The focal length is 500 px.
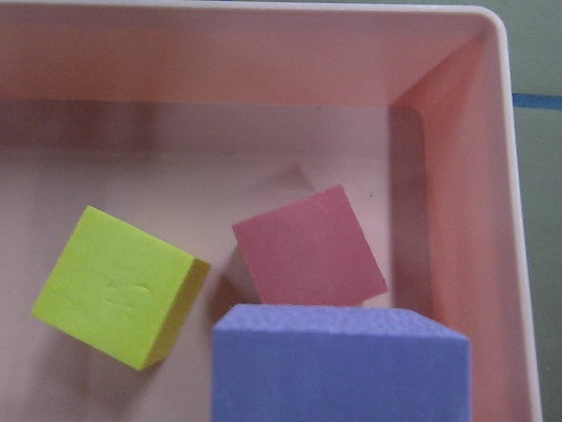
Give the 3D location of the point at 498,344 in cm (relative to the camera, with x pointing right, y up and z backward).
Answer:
(10.1, -6.2, -23.4)

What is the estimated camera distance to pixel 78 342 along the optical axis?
30.5 centimetres

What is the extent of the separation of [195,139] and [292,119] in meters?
0.066

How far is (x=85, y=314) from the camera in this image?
24.9 cm

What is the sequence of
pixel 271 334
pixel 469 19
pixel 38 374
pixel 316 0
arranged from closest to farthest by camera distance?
pixel 271 334, pixel 469 19, pixel 38 374, pixel 316 0

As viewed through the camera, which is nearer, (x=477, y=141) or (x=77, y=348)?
(x=477, y=141)

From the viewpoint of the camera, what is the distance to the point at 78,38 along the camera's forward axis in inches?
10.52

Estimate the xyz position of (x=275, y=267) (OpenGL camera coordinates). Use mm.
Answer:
(-3, -29, -256)

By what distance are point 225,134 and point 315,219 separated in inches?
4.17

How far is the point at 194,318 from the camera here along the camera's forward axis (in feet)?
1.014

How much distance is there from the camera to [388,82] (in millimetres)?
305

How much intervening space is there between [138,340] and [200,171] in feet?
0.398

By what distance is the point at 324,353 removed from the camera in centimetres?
9.5

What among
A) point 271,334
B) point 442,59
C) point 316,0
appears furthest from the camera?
point 316,0

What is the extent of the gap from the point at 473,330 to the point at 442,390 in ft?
0.599

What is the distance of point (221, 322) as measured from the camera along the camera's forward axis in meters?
0.098

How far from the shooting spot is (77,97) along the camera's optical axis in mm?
333

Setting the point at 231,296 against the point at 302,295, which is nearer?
the point at 302,295

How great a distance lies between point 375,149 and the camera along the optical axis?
13.02 inches

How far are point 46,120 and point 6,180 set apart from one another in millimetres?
47

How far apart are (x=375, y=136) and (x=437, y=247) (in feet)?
0.272

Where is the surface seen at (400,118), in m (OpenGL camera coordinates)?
(0.081, 0.063, -0.335)

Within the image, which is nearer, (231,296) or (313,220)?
(313,220)
